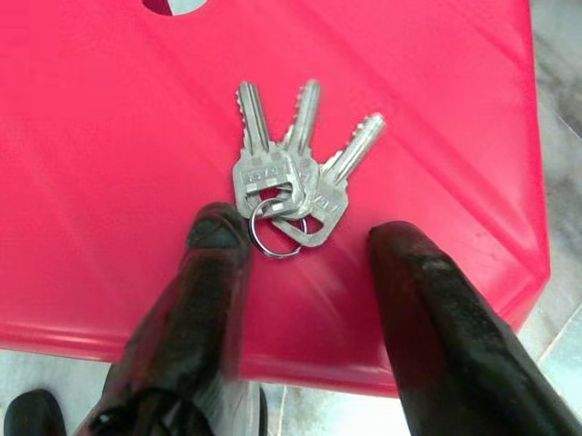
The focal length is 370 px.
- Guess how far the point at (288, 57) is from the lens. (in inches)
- 4.8in.
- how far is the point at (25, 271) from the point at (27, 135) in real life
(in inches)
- 1.7in.
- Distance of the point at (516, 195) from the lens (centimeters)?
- 11.0cm.
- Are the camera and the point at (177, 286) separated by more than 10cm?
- No.
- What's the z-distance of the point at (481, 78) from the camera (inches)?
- 4.8in.
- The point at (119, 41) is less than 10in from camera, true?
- Yes.
